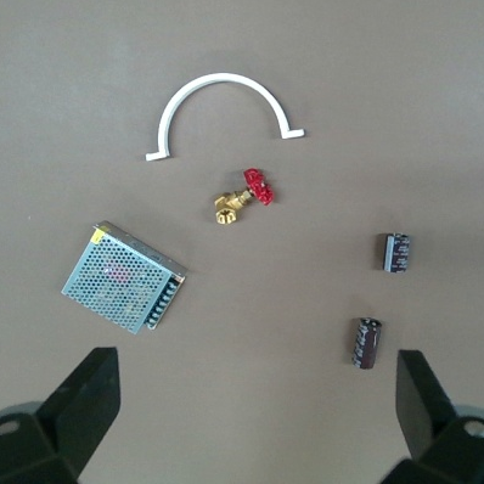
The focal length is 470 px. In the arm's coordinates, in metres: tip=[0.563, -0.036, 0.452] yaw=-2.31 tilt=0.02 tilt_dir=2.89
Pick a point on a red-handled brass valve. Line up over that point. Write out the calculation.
Red-handled brass valve: at (230, 203)
Spot straight below the gripper: (277, 208)
Error right in the image ≈ -0.058 m
Error up in the image ≈ 0.011 m
Image right, in the arm's axes = (cos(yaw), sin(yaw)) = (cos(-2.31), sin(-2.31)) = (-0.674, -0.739)
Image up, in the arm's axes = (-sin(yaw), cos(yaw)) = (0.739, -0.674)
Move = error right × image right + error up × image up = -0.058 × (-0.674, -0.739) + 0.011 × (0.739, -0.674) = (0.047, 0.035) m
New position = tip + move = (0.563, -0.036) + (0.047, 0.035) = (0.610, -0.001) m
Length of the move = √(0.047² + 0.035²) = 0.059 m
Already lined up (within 0.02 m)? 0.059 ≥ 0.02, so no
